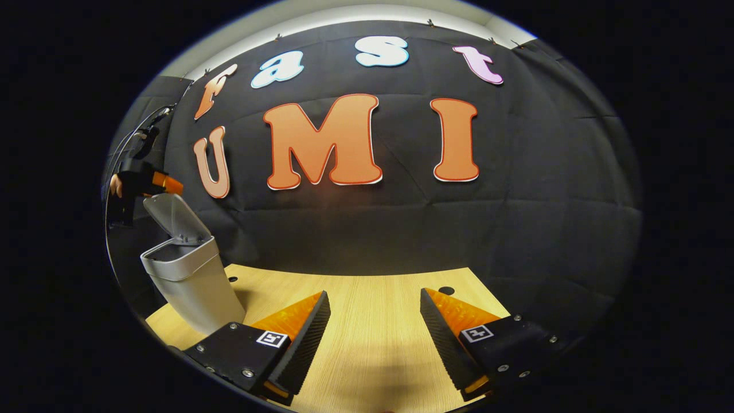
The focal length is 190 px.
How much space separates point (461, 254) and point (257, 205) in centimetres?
74.4

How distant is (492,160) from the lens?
0.47 meters

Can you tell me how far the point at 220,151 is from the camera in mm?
474

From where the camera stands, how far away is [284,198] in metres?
0.54

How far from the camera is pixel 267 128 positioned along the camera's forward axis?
474 mm

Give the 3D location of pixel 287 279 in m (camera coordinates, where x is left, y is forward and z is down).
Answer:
(0.298, 0.596, 0.285)

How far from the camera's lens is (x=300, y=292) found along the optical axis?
20.58 inches

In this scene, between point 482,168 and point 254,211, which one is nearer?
point 482,168

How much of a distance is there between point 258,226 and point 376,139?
519 mm

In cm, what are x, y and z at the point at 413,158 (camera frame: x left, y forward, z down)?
(-12.7, 48.3, -17.0)

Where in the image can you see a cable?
(121, 148)

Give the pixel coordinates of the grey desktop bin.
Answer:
(189,281)

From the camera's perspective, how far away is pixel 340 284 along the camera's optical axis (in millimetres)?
575

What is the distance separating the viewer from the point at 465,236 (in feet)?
1.82

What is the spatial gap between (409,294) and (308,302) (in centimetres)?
47.0

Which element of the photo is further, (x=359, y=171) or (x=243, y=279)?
(x=243, y=279)

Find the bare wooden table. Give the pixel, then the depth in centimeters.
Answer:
[367, 350], 29.7 centimeters

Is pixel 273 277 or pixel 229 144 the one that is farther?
pixel 273 277

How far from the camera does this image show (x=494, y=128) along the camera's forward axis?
43.5 centimetres

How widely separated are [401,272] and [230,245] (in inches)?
28.15
